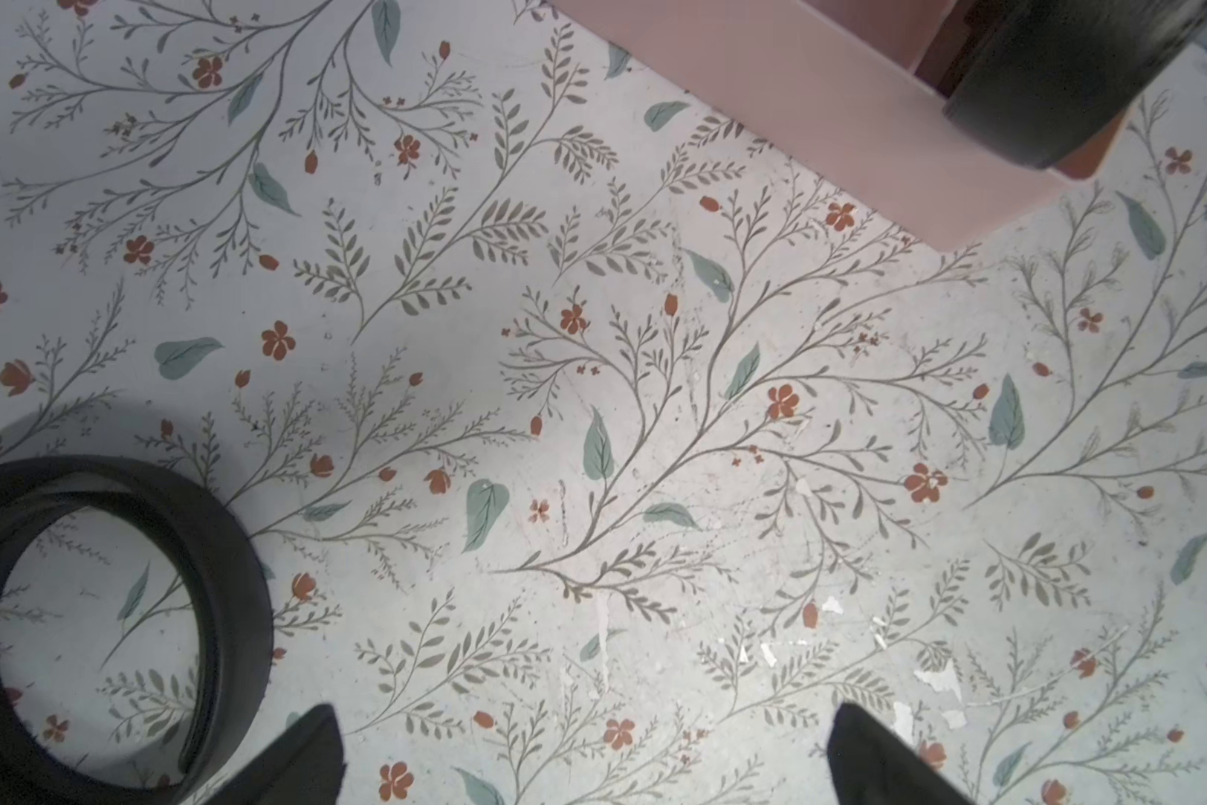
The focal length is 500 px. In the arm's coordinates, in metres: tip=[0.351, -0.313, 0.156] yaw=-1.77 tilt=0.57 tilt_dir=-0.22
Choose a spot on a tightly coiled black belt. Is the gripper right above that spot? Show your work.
Tightly coiled black belt: at (1066, 78)
Going straight down, the gripper lands at: (580, 592)
Gap right in the picture ≈ 0.130 m
Gap up in the picture ≈ 0.144 m
Picture right, in the arm's axes = (cos(yaw), sin(yaw)) = (cos(-1.77), sin(-1.77)) = (-0.198, -0.980)
Picture up, in the arm's axes = (-sin(yaw), cos(yaw)) = (0.980, -0.198)
Move = gap right × picture right + gap up × picture up = 0.130 × (-0.198, -0.980) + 0.144 × (0.980, -0.198) = (0.115, -0.156) m
Goal = tip + move = (0.351, -0.313) + (0.115, -0.156) = (0.466, -0.469) m
Length of the move = √(0.115² + (-0.156)²) = 0.194 m
Lined up (within 0.02 m)? 0.194 ≥ 0.02, so no
